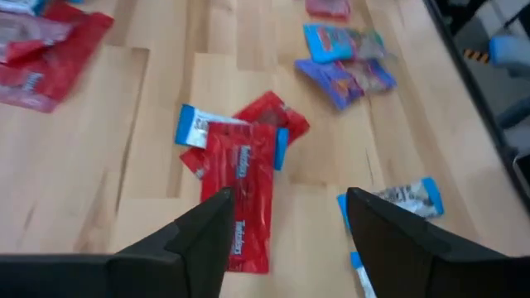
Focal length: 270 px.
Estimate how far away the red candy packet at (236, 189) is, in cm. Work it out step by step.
Actual size ≈ 10.9 cm
Edges: (233, 271), (240, 124)
Size in the image = √((240 - 233)² + (271 - 124)²) = 147 px
Depth = focal length × actual size / size in the image = 270 × 10.9 / 147 = 20.0 cm
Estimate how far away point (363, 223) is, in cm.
9.1
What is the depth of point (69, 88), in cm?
23.3
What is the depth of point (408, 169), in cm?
25.3
